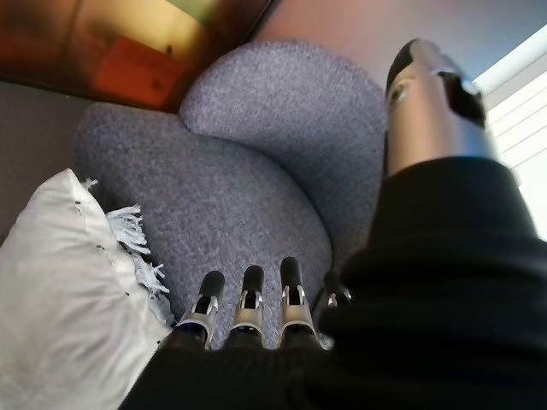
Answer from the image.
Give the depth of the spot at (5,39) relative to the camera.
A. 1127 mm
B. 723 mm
B
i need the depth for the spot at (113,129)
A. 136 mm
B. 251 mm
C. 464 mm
C
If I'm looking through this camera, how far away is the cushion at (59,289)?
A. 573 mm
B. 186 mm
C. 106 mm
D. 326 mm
D
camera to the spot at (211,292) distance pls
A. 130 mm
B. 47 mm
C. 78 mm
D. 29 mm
A
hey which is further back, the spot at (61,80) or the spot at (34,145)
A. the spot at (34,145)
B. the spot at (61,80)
B
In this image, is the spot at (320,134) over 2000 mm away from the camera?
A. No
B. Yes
A
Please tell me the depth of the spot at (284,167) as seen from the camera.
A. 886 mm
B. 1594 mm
A
